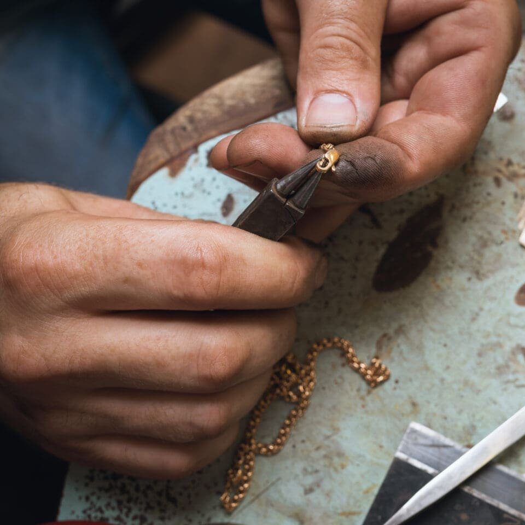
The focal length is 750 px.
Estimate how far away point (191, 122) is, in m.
0.281
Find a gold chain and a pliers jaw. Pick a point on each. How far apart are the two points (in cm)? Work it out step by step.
Gold chain: pixel (296, 393), depth ≈ 26.3 cm
Pliers jaw: pixel (285, 199), depth ≈ 20.1 cm
Gap across the image ≈ 6.3 cm
Depth gap = 26.3 - 20.1 = 6.2 cm
Straight-line distance = sqrt(gap across the image^2 + depth gap^2) = sqrt(6.3^2 + 6.2^2) = 8.8 cm
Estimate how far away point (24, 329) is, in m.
0.224
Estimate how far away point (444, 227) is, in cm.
26.0
